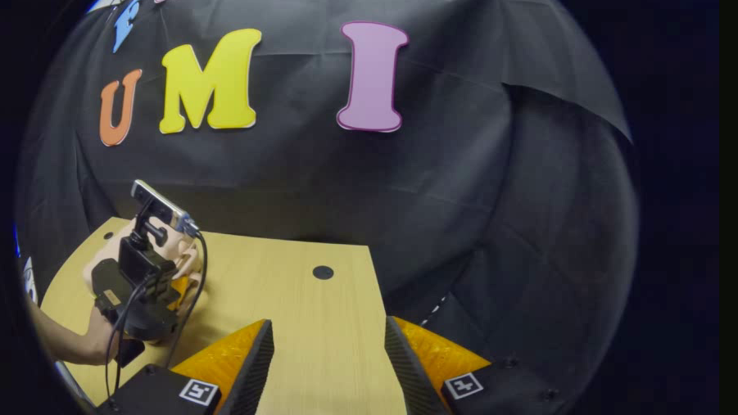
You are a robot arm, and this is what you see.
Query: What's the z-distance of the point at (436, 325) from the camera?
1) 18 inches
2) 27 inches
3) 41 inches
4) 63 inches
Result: 3) 41 inches
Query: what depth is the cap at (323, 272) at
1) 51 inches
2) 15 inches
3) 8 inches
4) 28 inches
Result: 4) 28 inches
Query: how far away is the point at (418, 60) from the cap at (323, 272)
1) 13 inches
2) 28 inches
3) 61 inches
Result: 2) 28 inches
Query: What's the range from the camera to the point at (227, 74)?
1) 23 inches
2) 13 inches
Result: 1) 23 inches
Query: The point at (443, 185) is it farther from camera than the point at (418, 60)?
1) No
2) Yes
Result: 2) Yes
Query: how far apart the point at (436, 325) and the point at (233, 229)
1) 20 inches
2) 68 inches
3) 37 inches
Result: 3) 37 inches
